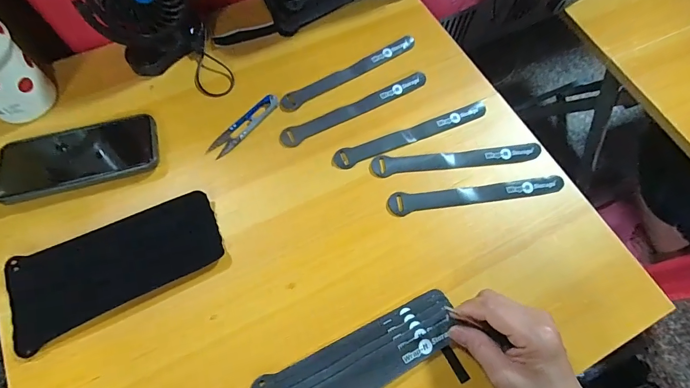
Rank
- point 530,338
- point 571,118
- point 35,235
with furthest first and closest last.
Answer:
point 571,118 → point 35,235 → point 530,338

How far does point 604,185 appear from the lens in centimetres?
91.8

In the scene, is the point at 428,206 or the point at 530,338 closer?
the point at 530,338

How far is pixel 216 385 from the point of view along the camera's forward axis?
327 millimetres

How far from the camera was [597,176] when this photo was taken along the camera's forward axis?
3.038ft

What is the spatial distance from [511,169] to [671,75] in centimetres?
42.4

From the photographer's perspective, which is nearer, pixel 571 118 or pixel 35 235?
pixel 35 235

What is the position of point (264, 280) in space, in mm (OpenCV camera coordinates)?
(-80, 87, 362)

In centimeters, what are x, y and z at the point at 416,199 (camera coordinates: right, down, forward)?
(7.9, 0.6, 39.8)

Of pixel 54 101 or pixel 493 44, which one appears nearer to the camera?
pixel 54 101

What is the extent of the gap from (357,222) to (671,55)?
61.4 centimetres

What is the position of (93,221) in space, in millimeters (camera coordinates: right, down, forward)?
(-266, 29, 381)

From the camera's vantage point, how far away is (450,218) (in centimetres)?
39.7

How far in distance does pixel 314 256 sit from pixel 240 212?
93 mm

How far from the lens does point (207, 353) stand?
13.19 inches

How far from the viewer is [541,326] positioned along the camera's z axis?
0.279m

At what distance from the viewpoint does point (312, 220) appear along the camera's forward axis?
383 millimetres

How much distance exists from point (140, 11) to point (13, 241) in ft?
0.908

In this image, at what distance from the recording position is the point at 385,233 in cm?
38.5

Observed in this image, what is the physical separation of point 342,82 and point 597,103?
0.637 m

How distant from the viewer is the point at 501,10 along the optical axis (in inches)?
41.98

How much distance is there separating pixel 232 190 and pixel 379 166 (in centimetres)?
16.6

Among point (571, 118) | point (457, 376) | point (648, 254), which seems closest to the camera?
point (457, 376)
